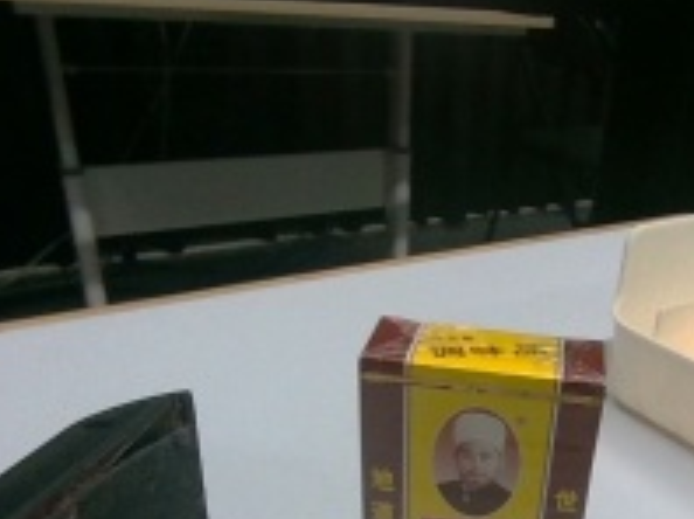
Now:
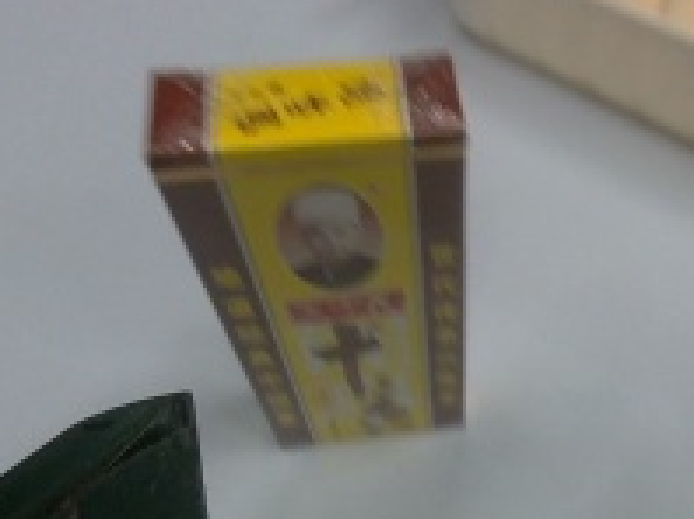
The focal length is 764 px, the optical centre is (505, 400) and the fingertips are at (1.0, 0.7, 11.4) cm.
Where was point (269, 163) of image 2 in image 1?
[448, 380]
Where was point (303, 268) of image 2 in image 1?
[446, 484]
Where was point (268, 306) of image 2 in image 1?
[406, 516]
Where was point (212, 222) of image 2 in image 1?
[388, 423]
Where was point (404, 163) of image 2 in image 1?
[552, 403]
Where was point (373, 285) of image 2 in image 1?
[499, 518]
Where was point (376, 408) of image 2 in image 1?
out of view
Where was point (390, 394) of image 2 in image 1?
out of view
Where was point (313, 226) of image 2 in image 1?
[465, 444]
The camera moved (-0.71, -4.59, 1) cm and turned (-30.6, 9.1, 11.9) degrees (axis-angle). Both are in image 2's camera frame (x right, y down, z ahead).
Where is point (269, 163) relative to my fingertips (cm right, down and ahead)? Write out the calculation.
In image 1: (448, 380)
Lens distortion: small
With the camera's turn undone = (448, 380) rotated by (30.6, -9.1, -11.9) degrees = (247, -53)
Shift in y = -53 - 163 = -216 px
Pixels from centre = -53 - 400 = -453 px
Depth = (focal length · move down - pixels from centre · move ahead) / shift = (764 · (-4.59) - (-453) · 1) / (-216) = (-3506.76 - (-453)) / (-216) = -3053.76 / (-216) = 14.1 cm
Right of the camera = (x - centre x) · depth / focal length = (269 - 505) · 14.1 / 764 = -4.4 cm
Down from the camera = (y - centre y) · depth / focal length = (163 - 400) · 14.1 / 764 = -4.4 cm
Offset = (right, down, depth) - fingertips = (-4.4, -4.4, 14.1) - (1.0, 0.7, 11.4) = (-5.4, -5.1, 2.7) cm
Between the fingers? no
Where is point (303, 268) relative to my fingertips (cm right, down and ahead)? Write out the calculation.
In image 1: (446, 484)
Lens distortion: small
With the camera's turn undone = (446, 484) rotated by (30.6, -9.1, -11.9) degrees = (283, 80)
Shift in y = 80 - 268 = -188 px
Pixels from centre = 80 - 400 = -320 px
Depth = (focal length · move down - pixels from centre · move ahead) / shift = (764 · (-4.59) - (-320) · 1) / (-188) = (-3506.76 - (-320)) / (-188) = -3186.76 / (-188) = 17.0 cm
Right of the camera = (x - centre x) · depth / focal length = (303 - 505) · 17.0 / 764 = -4.5 cm
Down from the camera = (y - centre y) · depth / focal length = (268 - 400) · 17.0 / 764 = -2.9 cm
Offset = (right, down, depth) - fingertips = (-4.5, -2.9, 17.0) - (1.0, 0.7, 11.4) = (-5.5, -3.6, 5.6) cm
Between the fingers? no
